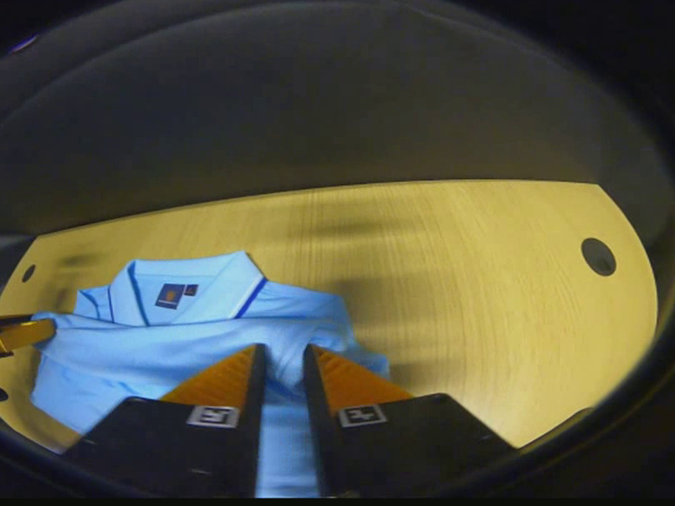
Can you see whether the surface at <394, 204> or the collar located at <218, 284> is farther from the camera?
(a) the surface at <394, 204>
(b) the collar located at <218, 284>
a
Can you see whether the surface at <417, 260> or the surface at <382, 386> is farther from the camera?
(a) the surface at <417, 260>
(b) the surface at <382, 386>
a
Can you see whether the surface at <184, 229> or the surface at <94, 105> is farther from the camera?
(a) the surface at <184, 229>
(b) the surface at <94, 105>
a
Can you see whether the surface at <291, 191> or the surface at <247, 260> is farther from the camera?
(a) the surface at <291, 191>
(b) the surface at <247, 260>
a
